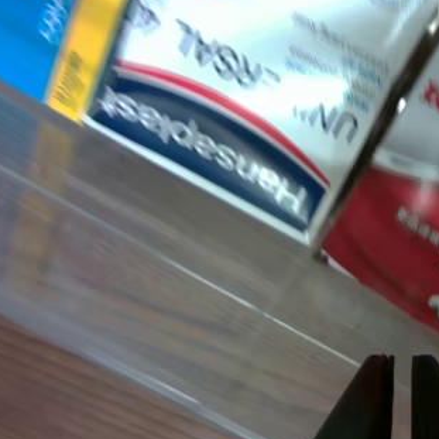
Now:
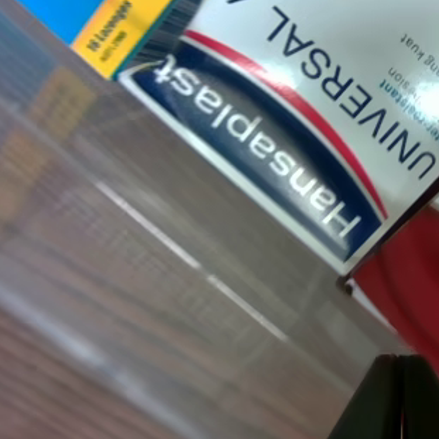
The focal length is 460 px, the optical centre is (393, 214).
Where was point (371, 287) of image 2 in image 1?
[338, 251]
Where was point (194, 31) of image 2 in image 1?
[121, 60]
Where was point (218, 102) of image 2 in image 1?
[156, 115]
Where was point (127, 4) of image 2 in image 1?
[73, 53]
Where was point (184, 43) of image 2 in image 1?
[116, 72]
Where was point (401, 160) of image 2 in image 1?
[325, 128]
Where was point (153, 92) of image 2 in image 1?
[108, 123]
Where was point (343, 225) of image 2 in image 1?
[293, 199]
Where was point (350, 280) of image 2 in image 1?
[322, 250]
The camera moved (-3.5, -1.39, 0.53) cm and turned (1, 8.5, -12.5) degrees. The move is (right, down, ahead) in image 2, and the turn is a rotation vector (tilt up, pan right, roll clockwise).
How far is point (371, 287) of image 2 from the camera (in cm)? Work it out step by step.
In image 1: (338, 251)
Lens distortion: small
Corrected for the turn = (338, 251) rotated by (-1, -8.5, 12.5) degrees = (260, 240)
Shift in x = 260 - 371 = -111 px
Pixels from centre = 260 - 393 = -133 px
Depth = (focal length × move right - pixels from centre × move ahead) / shift = (460 × (-3.5) - (-133) × 0.53) / (-111) = (-1610 - (-70.49)) / (-111) = -1539.51 / (-111) = 13.9 cm
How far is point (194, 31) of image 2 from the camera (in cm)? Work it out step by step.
In image 1: (121, 60)
Lens distortion: small
Corrected for the turn = (121, 60) rotated by (-1, -8.5, 12.5) degrees = (67, -14)
Shift in x = 67 - 194 = -127 px
Pixels from centre = 67 - 393 = -326 px
Depth = (focal length × move right - pixels from centre × move ahead) / shift = (460 × (-3.5) - (-326) × 0.53) / (-127) = (-1610 - (-172.78)) / (-127) = -1437.22 / (-127) = 11.3 cm
